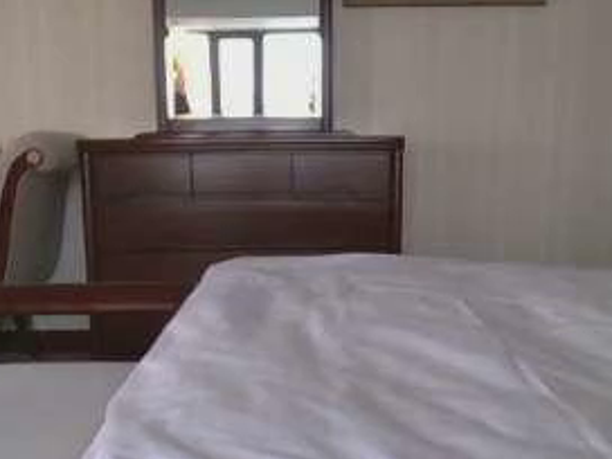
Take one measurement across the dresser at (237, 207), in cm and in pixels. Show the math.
True span ≈ 113.5 cm
Opposite edges: (85, 210), (400, 204)
Span in pixels = √((400 - 85)² + (210 - 204)²) = 315 px
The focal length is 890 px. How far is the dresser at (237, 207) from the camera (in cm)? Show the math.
Depth = focal length · true span / span in pixels = 890 · 113.5 / 315 = 320.7 cm
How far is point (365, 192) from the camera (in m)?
3.19
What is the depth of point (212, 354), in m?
1.04
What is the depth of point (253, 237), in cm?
323.0
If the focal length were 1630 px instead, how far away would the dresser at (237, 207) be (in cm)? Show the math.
Depth = focal length · true span / span in pixels = 1630 · 113.5 / 315 = 587.3 cm
